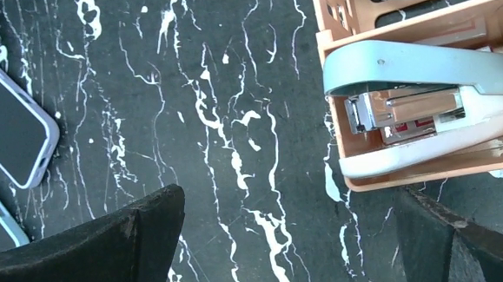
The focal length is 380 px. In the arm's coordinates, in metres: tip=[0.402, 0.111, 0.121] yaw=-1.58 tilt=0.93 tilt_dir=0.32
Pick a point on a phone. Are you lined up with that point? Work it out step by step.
Phone: pixel (5, 121)
Spot straight below the gripper: (357, 173)
Error right in the picture ≈ -0.342 m
Error up in the picture ≈ 0.044 m
Picture right, in the arm's axes = (cos(yaw), sin(yaw)) = (cos(-1.58), sin(-1.58)) = (-0.009, -1.000)
Picture up, in the arm's axes = (-sin(yaw), cos(yaw)) = (1.000, -0.009)
Move = error right × picture right + error up × picture up = -0.342 × (-0.009, -1.000) + 0.044 × (1.000, -0.009) = (0.047, 0.342) m
New position = tip + move = (0.402, 0.111) + (0.047, 0.342) = (0.449, 0.453) m
Distance to move = √(0.047² + 0.342²) = 0.345 m
Lined up (within 0.02 m)? 0.345 ≥ 0.02, so no
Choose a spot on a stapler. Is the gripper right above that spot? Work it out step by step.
Stapler: pixel (445, 88)
Spot straight below the gripper: (357, 173)
Error right in the picture ≈ 0.058 m
Error up in the picture ≈ 0.044 m
Picture right, in the arm's axes = (cos(yaw), sin(yaw)) = (cos(-1.58), sin(-1.58)) = (-0.009, -1.000)
Picture up, in the arm's axes = (-sin(yaw), cos(yaw)) = (1.000, -0.009)
Move = error right × picture right + error up × picture up = 0.058 × (-0.009, -1.000) + 0.044 × (1.000, -0.009) = (0.043, -0.058) m
New position = tip + move = (0.402, 0.111) + (0.043, -0.058) = (0.445, 0.053) m
Distance to move = √(0.043² + (-0.058)²) = 0.072 m
Lined up (within 0.02 m)? 0.072 ≥ 0.02, so no
